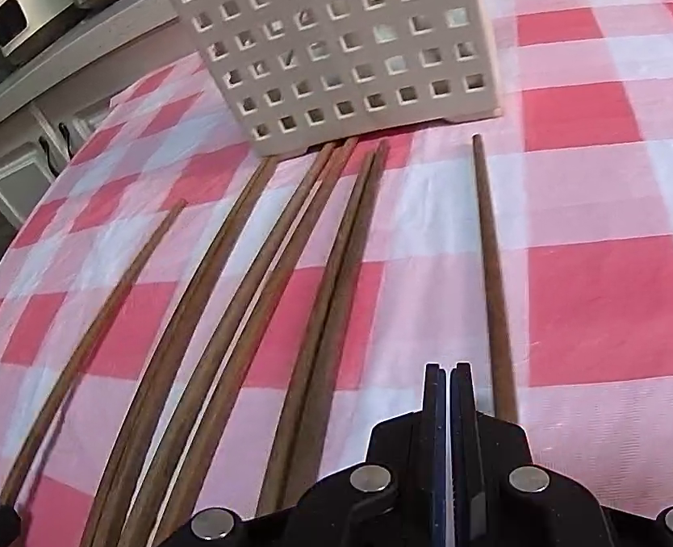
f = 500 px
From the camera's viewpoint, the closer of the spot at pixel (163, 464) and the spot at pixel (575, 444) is the spot at pixel (575, 444).
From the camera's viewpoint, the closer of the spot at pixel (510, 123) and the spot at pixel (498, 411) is the spot at pixel (498, 411).
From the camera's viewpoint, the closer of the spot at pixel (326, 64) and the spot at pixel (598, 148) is the spot at pixel (598, 148).
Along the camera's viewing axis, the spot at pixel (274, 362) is 189 mm out.
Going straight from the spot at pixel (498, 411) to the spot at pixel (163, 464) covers 125 mm.
